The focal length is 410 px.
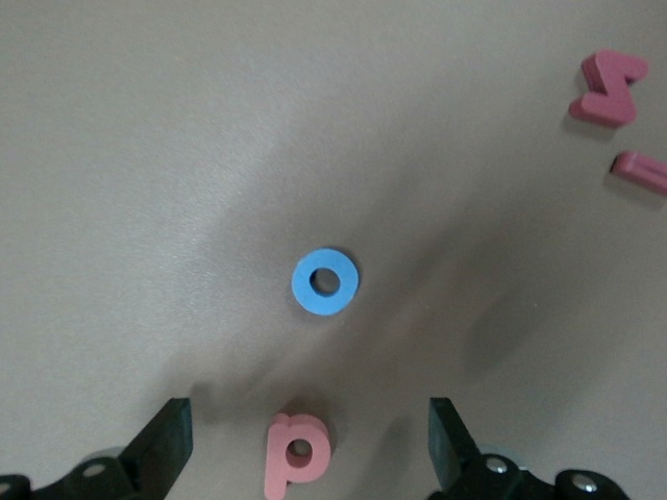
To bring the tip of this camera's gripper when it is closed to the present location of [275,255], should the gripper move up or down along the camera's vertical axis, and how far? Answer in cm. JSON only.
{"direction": "up", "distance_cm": 6.2}

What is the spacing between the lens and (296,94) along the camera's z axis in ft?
0.50

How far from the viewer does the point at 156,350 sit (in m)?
0.16

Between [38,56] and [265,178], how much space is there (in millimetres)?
94

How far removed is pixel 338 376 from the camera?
6.40 inches

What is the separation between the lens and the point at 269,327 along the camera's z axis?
160 millimetres

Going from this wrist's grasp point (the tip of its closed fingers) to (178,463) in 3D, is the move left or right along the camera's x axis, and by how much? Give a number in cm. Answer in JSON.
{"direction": "left", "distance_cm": 4.4}

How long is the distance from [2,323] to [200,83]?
0.393 feet

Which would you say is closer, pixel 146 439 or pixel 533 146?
pixel 146 439

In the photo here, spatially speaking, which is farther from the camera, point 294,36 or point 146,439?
point 294,36

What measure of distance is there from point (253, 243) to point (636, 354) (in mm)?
165

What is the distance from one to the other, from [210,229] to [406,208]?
77mm

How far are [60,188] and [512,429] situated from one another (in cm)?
20.4

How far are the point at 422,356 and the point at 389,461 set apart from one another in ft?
0.15

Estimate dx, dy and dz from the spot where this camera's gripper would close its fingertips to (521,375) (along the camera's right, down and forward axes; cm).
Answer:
(8.7, -1.2, 0.2)

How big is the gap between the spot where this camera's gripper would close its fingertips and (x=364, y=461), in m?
0.03

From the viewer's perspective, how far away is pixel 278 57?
0.15 metres

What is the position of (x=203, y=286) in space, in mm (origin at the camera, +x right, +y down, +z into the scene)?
(-52, 13, 157)

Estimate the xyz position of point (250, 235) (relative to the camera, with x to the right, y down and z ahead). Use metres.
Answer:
(-0.033, -0.007, 0.157)

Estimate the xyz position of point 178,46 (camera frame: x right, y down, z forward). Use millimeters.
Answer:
(-59, -78, 150)

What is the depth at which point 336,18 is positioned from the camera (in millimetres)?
152

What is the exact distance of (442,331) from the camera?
6.43 inches

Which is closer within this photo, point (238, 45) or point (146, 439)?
point (146, 439)

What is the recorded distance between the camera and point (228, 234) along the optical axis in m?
0.16

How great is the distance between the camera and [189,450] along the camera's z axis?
0.15m
